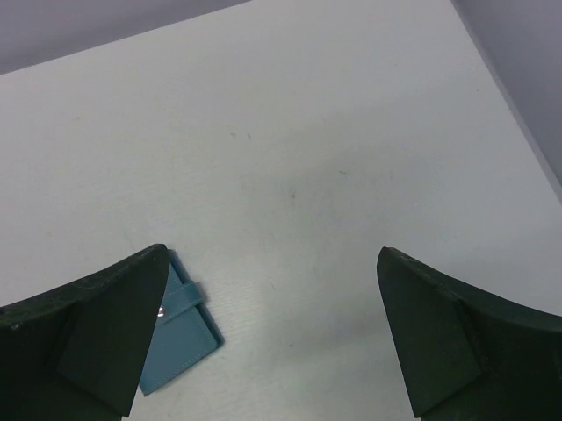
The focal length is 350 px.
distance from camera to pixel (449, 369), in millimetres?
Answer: 88
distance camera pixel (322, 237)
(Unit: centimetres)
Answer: 32.2
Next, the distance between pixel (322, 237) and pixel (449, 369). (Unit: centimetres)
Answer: 23.5
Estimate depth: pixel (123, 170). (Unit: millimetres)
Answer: 359
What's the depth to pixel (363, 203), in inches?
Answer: 12.9
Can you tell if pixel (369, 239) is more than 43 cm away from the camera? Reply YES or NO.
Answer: NO
